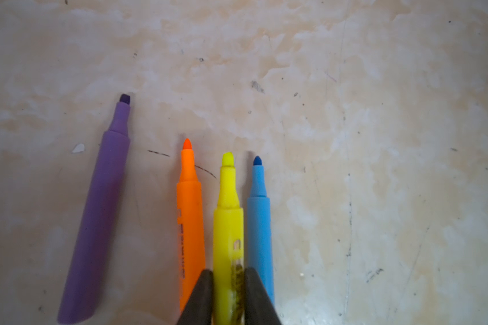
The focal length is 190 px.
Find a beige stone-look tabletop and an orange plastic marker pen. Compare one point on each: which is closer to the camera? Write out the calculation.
Beige stone-look tabletop: pixel (366, 149), depth ≈ 15.3 cm
Orange plastic marker pen: pixel (190, 214), depth ≈ 11.0 cm
Depths: 11.0 < 15.3
Closer to the camera: orange plastic marker pen
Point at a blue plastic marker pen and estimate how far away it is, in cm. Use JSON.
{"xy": [259, 226], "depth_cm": 11.7}
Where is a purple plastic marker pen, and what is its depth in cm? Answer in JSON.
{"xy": [97, 214], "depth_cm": 10.3}
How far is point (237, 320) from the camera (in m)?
0.081
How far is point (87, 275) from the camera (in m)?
0.097
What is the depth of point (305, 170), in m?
0.141
